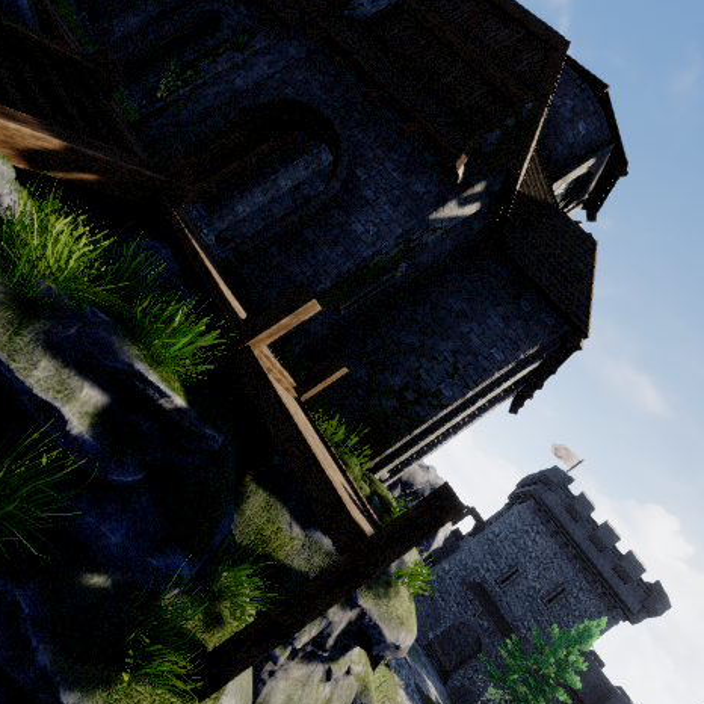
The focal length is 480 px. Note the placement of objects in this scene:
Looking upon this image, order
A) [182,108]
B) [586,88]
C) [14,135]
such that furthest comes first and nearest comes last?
1. [586,88]
2. [182,108]
3. [14,135]

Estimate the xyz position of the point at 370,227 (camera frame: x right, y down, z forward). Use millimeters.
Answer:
(369, -2475, 9389)

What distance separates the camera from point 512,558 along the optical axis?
39.3m

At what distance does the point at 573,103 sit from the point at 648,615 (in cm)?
3823

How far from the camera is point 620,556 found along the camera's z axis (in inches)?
1498

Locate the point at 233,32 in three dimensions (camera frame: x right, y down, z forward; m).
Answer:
(-4.09, -11.06, 15.98)

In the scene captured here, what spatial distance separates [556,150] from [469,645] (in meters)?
44.5

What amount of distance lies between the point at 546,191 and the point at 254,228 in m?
11.3

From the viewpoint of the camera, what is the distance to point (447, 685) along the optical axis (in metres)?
37.1

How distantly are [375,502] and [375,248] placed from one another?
491 cm

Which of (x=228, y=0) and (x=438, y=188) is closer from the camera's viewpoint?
(x=438, y=188)

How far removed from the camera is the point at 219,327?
8.31m

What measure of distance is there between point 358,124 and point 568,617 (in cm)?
4013

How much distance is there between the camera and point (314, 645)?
324 inches

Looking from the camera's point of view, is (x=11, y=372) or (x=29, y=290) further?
(x=29, y=290)

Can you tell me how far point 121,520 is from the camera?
475cm

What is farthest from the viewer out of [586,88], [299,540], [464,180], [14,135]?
[586,88]

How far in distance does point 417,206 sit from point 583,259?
591cm

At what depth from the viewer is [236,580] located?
18.5ft

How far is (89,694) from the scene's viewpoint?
401 cm

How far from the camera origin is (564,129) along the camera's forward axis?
1392 cm

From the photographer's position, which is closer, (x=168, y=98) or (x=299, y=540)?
(x=299, y=540)

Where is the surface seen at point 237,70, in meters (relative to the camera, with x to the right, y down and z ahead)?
(-2.74, -6.79, 11.18)
